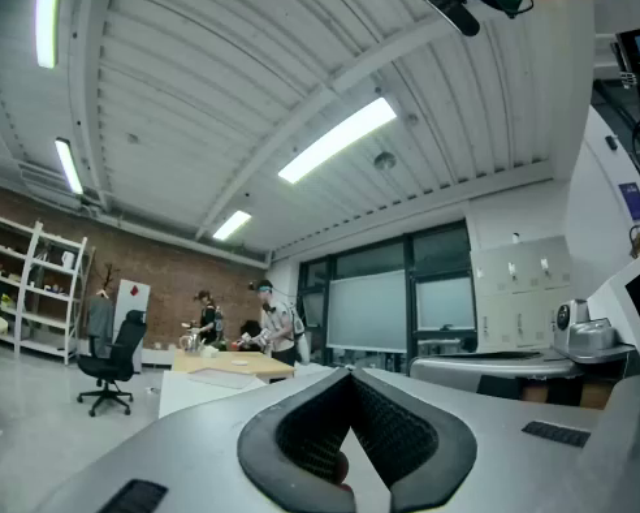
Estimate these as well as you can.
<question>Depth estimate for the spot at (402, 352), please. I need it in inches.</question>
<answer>96 inches.</answer>
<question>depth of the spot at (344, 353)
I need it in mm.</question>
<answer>3147 millimetres.</answer>
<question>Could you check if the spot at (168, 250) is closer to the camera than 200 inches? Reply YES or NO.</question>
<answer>YES.</answer>
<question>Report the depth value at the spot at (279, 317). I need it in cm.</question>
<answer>206 centimetres.</answer>
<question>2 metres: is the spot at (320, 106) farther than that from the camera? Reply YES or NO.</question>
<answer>NO.</answer>
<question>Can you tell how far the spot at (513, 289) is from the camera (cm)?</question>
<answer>116 centimetres.</answer>
